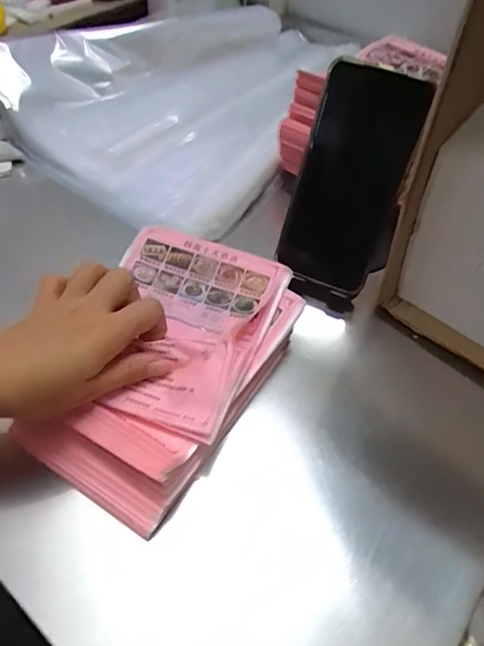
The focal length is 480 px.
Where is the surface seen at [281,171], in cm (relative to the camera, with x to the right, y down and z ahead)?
(4.0, -15.2, 48.3)

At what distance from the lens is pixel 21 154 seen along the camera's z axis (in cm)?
51.7

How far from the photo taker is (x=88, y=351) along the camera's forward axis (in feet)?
0.94

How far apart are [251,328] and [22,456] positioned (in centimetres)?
18.4

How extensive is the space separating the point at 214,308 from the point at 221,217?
0.12 metres

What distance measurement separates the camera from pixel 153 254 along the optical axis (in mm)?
381

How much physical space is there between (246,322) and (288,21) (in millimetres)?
557

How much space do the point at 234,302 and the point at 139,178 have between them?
21.9cm

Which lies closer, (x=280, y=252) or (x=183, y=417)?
(x=183, y=417)

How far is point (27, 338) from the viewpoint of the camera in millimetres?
273

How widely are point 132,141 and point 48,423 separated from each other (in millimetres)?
328

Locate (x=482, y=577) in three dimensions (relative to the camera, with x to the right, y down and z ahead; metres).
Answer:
(0.138, 0.147, 0.277)

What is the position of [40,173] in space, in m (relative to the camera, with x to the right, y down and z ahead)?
(-0.226, -0.167, 0.538)

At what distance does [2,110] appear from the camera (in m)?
0.54

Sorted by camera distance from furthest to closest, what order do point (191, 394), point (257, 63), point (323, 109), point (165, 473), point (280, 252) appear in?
point (257, 63) → point (280, 252) → point (323, 109) → point (191, 394) → point (165, 473)

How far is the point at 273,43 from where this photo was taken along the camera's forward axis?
680mm

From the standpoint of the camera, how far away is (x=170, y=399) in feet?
1.02

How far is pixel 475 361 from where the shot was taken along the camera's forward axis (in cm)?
36.2

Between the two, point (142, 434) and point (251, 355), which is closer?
point (142, 434)

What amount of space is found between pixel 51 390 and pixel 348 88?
0.29 metres

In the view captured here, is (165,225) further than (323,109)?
Yes

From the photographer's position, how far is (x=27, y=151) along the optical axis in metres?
0.52

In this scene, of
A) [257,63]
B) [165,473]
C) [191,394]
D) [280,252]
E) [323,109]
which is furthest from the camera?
[257,63]
